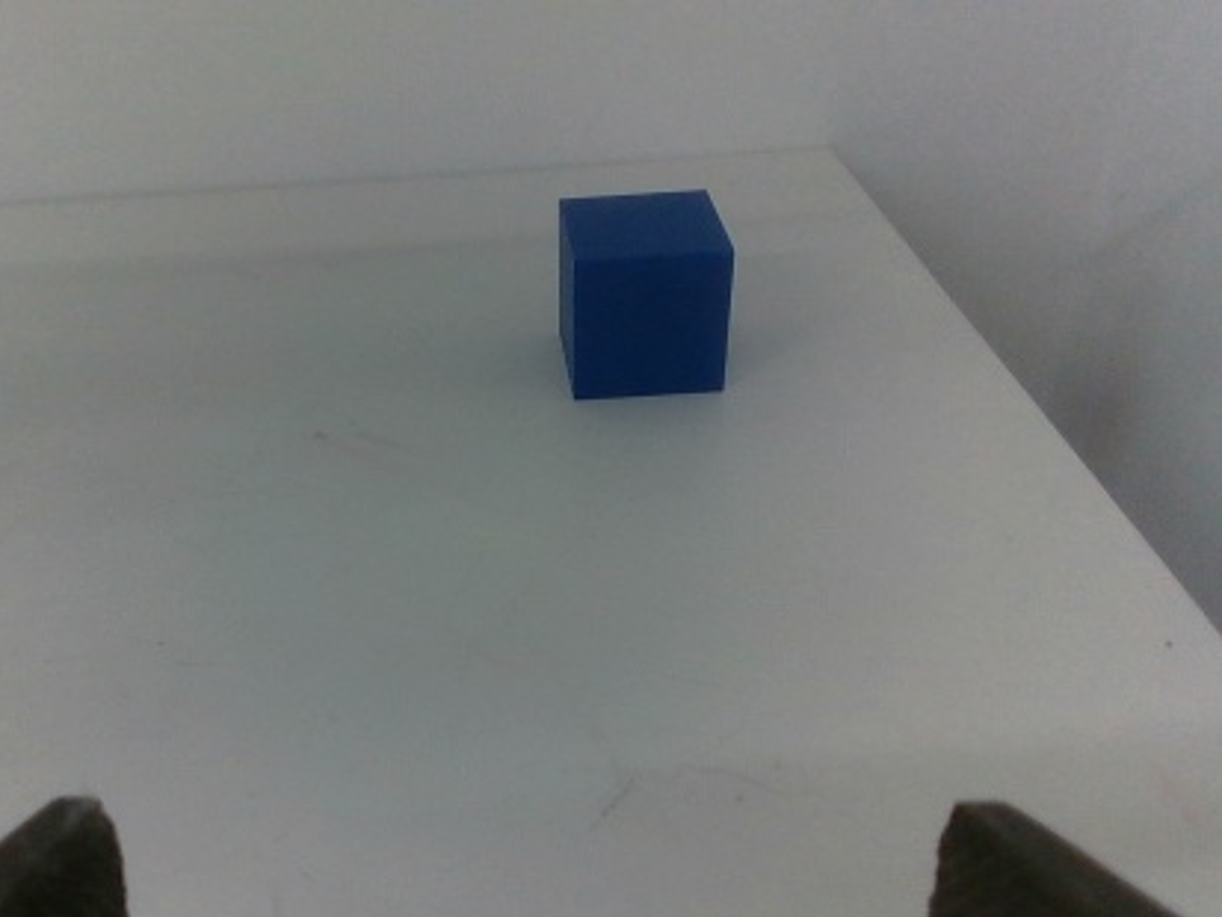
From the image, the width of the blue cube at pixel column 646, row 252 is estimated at 5 cm.
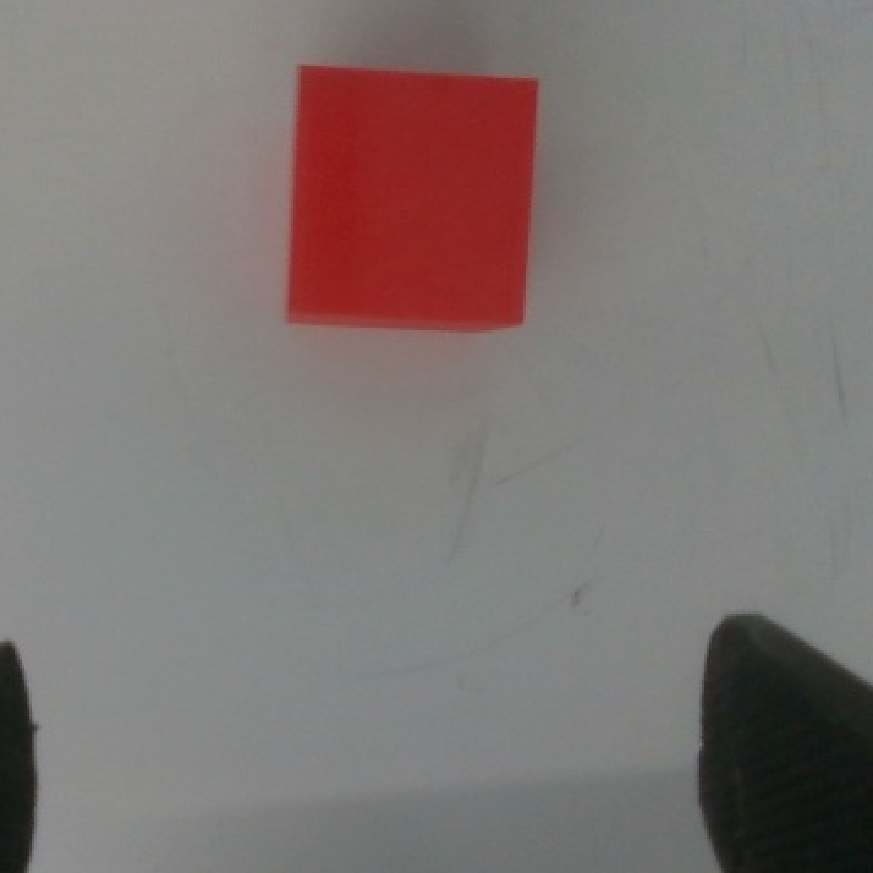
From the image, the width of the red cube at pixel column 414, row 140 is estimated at 5 cm.
